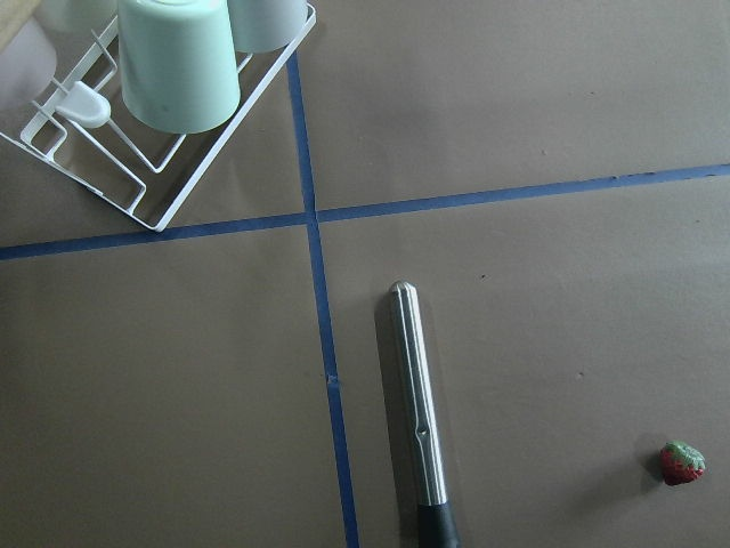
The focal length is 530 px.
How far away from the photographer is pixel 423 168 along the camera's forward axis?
17.65 inches

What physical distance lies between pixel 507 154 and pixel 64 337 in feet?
1.278

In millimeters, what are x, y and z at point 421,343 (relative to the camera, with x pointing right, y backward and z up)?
(44, -417, -52)

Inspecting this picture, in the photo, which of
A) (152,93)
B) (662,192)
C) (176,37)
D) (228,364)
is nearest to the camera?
(176,37)

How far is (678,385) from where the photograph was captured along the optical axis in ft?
1.461

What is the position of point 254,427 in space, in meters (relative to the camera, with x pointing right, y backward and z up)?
(-0.087, -0.418, -0.118)

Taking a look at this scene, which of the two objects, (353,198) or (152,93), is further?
(353,198)

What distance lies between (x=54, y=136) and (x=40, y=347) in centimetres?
16.9

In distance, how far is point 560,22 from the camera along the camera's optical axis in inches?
18.49

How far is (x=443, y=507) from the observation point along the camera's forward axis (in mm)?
400

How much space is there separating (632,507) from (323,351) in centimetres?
28.4

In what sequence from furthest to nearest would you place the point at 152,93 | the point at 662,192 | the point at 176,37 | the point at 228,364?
1. the point at 662,192
2. the point at 228,364
3. the point at 152,93
4. the point at 176,37

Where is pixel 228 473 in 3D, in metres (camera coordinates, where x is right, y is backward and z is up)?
(-0.107, -0.413, -0.153)

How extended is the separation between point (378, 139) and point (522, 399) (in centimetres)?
24.6

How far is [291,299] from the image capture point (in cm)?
43.0

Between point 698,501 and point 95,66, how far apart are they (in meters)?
0.612

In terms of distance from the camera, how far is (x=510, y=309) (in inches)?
17.39

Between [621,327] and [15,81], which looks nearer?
[15,81]

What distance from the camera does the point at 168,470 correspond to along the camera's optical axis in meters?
0.410

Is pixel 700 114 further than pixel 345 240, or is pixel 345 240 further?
pixel 700 114

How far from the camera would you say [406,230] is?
1.450 ft

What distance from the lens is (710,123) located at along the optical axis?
0.471 meters

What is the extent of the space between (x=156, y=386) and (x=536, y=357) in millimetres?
306
